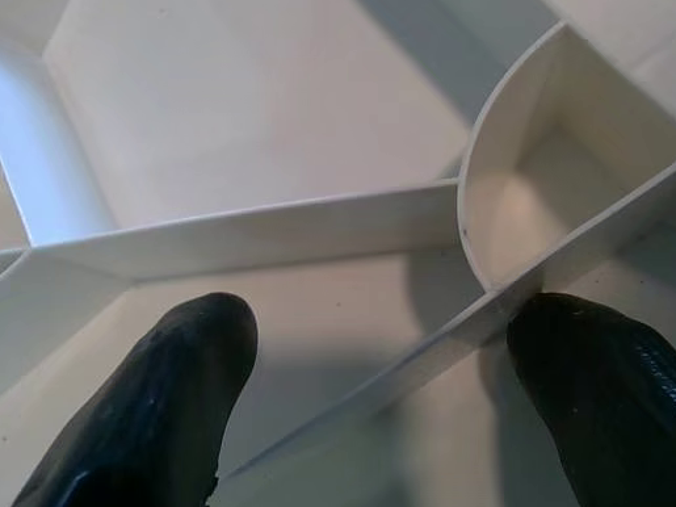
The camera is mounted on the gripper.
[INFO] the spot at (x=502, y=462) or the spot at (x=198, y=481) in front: The spot at (x=198, y=481)
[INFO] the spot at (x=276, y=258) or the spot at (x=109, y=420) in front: The spot at (x=109, y=420)
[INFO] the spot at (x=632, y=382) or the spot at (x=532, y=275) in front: The spot at (x=632, y=382)
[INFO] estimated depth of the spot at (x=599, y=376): 7.2 centimeters
